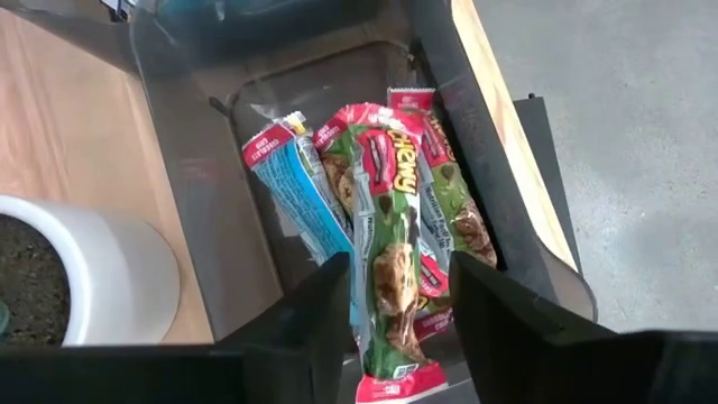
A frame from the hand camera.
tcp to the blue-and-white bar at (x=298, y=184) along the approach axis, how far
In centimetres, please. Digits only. 8.1
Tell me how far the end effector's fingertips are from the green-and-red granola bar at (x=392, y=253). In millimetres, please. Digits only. 47
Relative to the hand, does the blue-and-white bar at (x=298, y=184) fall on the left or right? left
